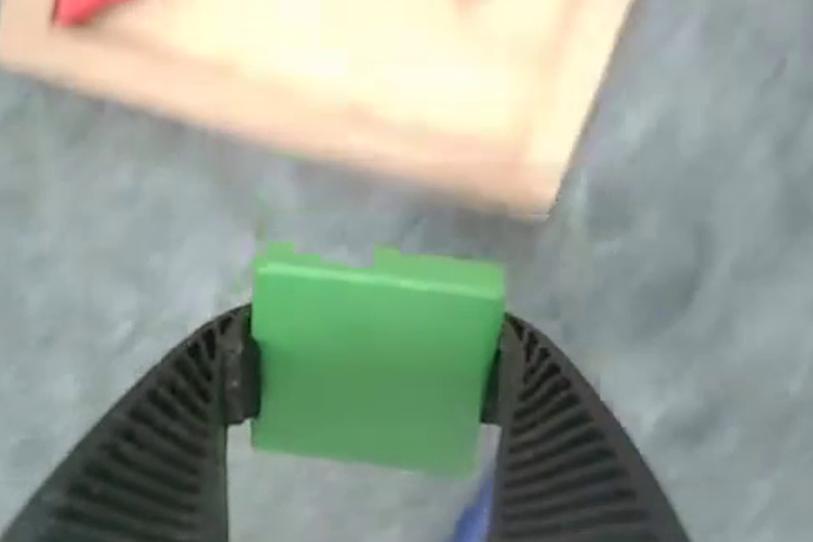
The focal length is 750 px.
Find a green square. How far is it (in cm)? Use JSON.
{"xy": [376, 354], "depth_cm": 12.3}
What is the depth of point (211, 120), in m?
0.158
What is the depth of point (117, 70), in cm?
15.3
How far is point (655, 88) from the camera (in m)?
0.175
